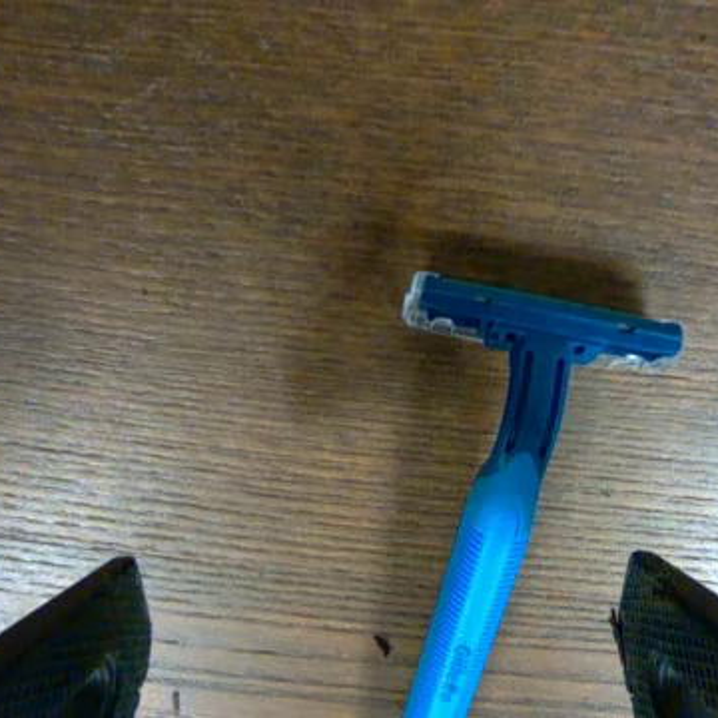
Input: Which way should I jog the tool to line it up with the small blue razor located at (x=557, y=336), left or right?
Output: right
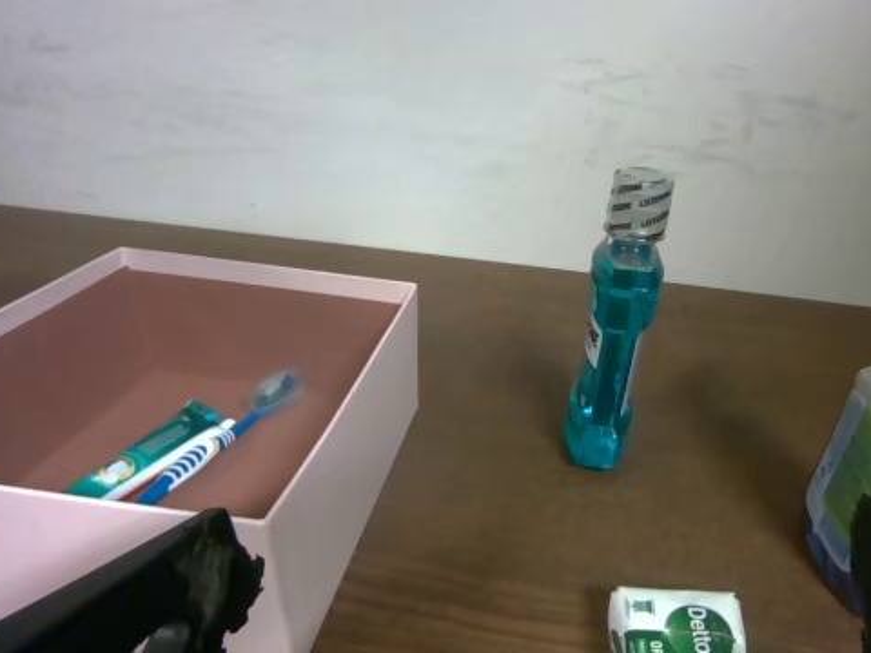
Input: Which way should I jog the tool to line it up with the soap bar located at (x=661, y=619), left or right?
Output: right
